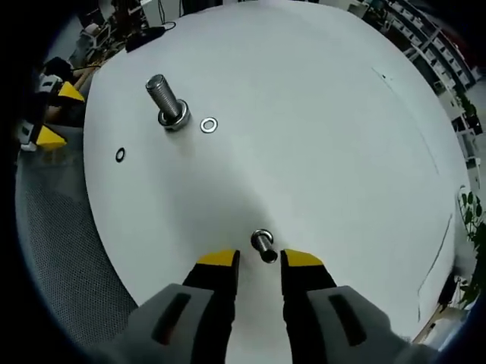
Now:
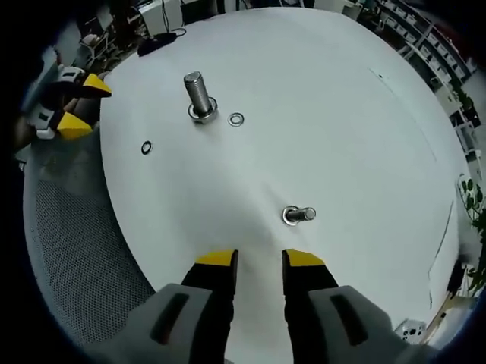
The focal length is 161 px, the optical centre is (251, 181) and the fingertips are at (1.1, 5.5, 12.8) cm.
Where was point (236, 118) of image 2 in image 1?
[209, 123]
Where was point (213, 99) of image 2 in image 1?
[184, 103]
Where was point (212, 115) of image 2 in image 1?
[182, 121]
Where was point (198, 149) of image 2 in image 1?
[168, 158]
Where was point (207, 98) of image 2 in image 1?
[176, 102]
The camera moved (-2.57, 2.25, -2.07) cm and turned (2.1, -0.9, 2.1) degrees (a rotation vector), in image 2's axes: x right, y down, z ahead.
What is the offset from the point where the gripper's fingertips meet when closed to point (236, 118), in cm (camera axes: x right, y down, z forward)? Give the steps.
Same point in image 1: (209, 123)
Lens distortion: small
Corrected for the turn = (209, 123) rotated by (-2.1, 0.9, -2.1) degrees = (210, 131)
Shift in x = 210 - 236 = -26 px
Pixels from centre = 210 - 251 = -41 px
Depth = (focal length * move right - pixels from centre * move ahead) / shift = (161 * (-2.57) - (-41) * (-2.07)) / (-26) = (-413.77 - 84.87) / (-26) = -498.64 / (-26) = 19.2 cm
Right of the camera: about -1.9 cm
Down from the camera: about -8.0 cm
Offset = (right, down, depth) - fingertips = (-1.9, -8.0, 19.2) - (1.1, 5.5, 12.8) = (-3.0, -13.5, 6.4) cm
Between the fingers? no
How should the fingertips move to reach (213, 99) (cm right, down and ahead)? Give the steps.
Same point in image 1: (184, 103)
Lens distortion: too large to triangulate
Depth by eye: about 17.6 cm
Right of the camera: about -4.7 cm
Down from the camera: about -10.1 cm
Offset = (right, down, depth) - fingertips = (-4.7, -10.1, 17.6) - (1.1, 5.5, 12.8) = (-5.8, -15.6, 4.8) cm
Between the fingers? no
